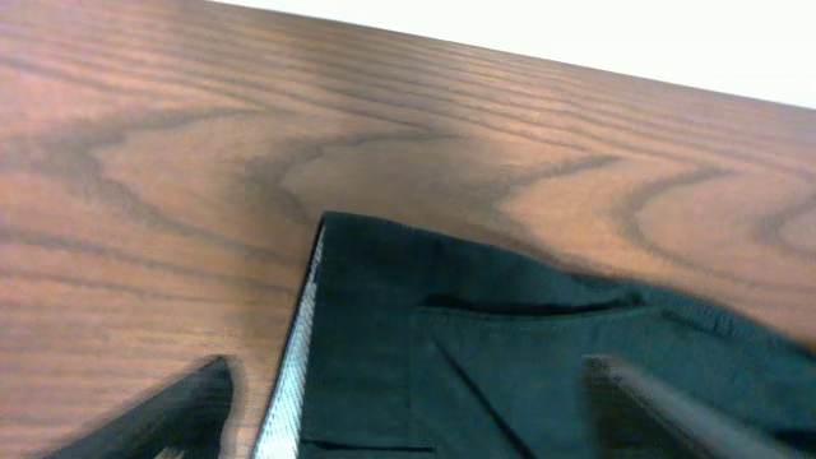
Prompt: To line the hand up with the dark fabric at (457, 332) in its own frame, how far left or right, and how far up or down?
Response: Move the gripper 0.02 m right and 0.06 m down.

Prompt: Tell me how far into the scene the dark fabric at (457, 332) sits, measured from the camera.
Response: Approximately 0.21 m.

